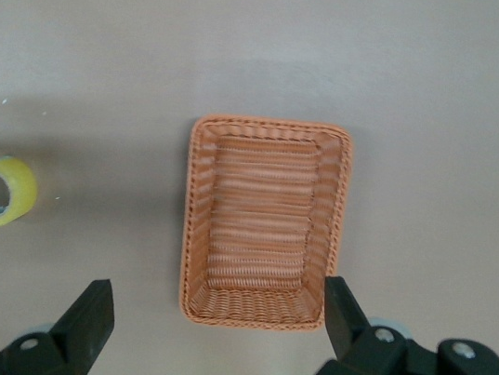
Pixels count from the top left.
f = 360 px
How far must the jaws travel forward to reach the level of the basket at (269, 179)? 43.3cm in the pointing direction.
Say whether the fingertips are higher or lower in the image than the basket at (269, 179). In the image, the fingertips appear lower than the basket at (269, 179).
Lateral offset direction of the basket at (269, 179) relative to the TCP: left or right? Pretty sure it's right.
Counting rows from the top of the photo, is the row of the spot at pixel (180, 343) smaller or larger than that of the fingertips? The row number is larger for the spot at pixel (180, 343).
